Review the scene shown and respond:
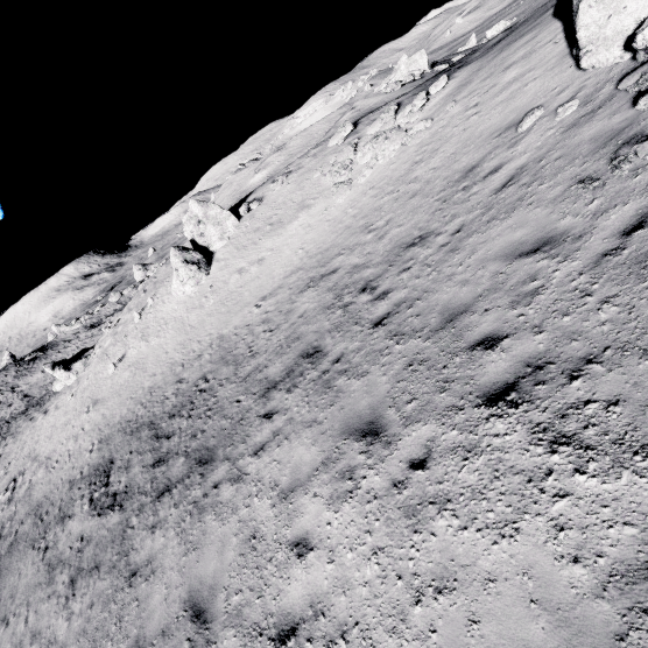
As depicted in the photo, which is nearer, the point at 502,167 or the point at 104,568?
the point at 502,167

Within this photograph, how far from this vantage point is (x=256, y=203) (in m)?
24.1

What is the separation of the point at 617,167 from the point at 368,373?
17.6 feet

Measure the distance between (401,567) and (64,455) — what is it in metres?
20.7

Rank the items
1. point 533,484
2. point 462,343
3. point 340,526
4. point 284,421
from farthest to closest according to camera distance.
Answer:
point 284,421 → point 462,343 → point 340,526 → point 533,484

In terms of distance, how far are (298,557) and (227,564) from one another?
1.96m

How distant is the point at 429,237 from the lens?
969cm

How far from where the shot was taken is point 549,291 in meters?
5.35

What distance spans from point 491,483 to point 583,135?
707 cm

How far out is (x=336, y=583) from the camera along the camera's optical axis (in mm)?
4927

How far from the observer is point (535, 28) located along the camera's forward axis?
13391mm

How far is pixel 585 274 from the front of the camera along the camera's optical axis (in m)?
5.04

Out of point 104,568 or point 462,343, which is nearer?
point 462,343

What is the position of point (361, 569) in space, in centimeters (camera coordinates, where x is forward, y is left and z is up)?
(476, -47, -307)

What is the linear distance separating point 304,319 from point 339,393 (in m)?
4.89

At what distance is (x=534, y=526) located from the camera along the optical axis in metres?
3.61

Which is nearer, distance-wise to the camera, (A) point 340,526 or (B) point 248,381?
(A) point 340,526

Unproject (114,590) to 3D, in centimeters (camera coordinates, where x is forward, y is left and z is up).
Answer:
(897, 494, -627)

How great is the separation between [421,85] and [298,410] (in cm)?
1965

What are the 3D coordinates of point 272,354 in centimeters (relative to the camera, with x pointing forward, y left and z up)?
(1237, 172, -100)

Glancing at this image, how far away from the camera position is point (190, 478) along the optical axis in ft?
33.6

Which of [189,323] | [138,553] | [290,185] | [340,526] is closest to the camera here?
[340,526]

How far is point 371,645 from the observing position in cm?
410
